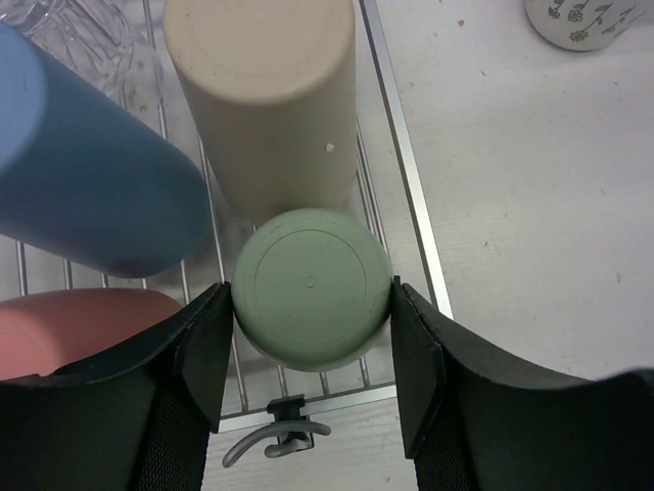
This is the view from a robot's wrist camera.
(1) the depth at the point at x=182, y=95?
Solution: 300 mm
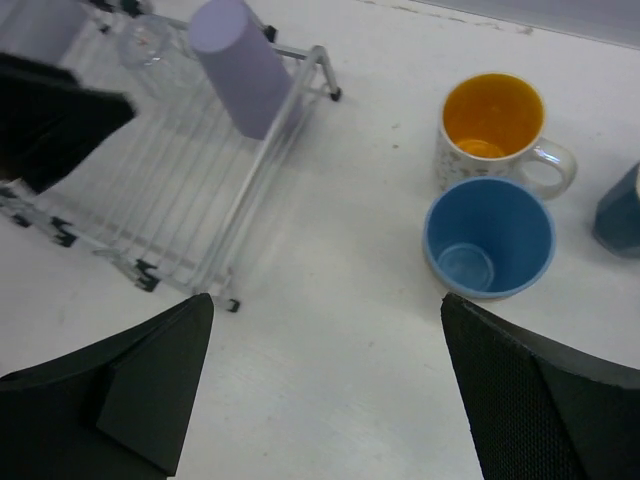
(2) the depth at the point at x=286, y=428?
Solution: 415 mm
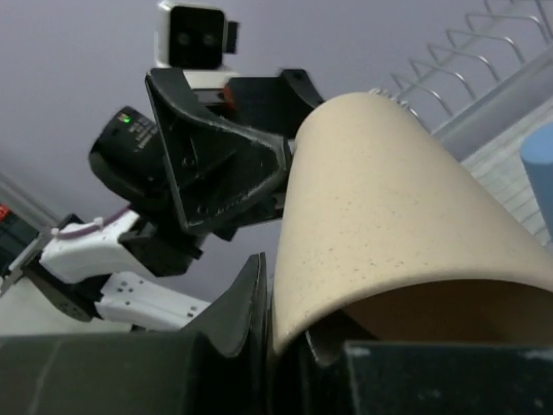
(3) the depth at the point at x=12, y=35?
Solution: 615 mm
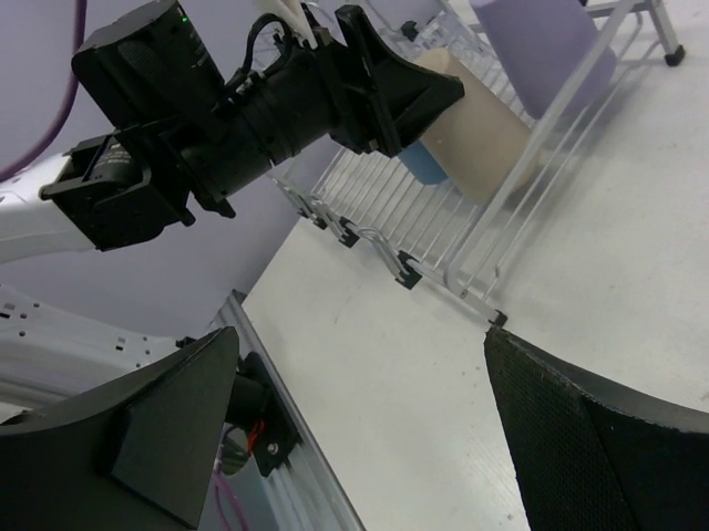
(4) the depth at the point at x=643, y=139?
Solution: 389 mm
